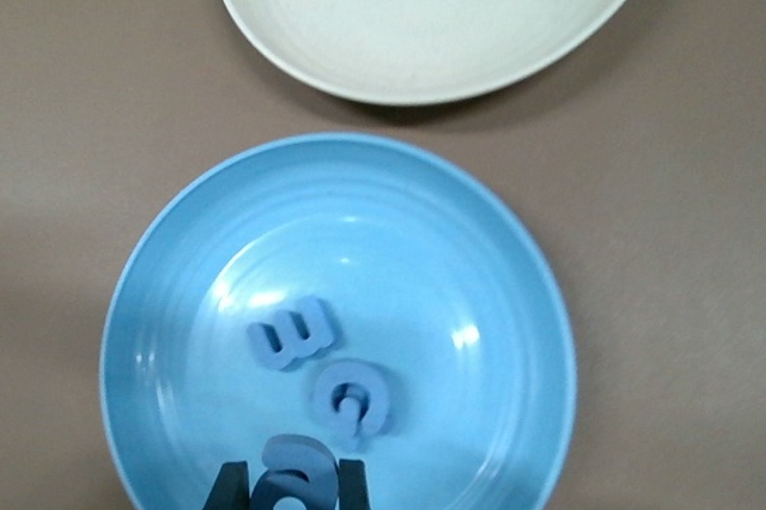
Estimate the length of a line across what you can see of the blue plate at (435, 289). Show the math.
Real size: about 19.5 cm
Opposite edges: (107, 318), (573, 353)
Size in pixels = sqrt((573 - 107)^2 + (353 - 318)^2) = 467 px
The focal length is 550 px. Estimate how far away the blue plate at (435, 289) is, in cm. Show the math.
Distance = focal length * real size / size in pixels = 550 * 19.5 / 467 = 23.0 cm
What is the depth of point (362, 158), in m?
0.229
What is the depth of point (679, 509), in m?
0.214
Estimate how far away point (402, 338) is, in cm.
24.0
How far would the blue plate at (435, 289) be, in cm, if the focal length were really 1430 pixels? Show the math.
Distance = focal length * real size / size in pixels = 1430 * 19.5 / 467 = 59.7 cm
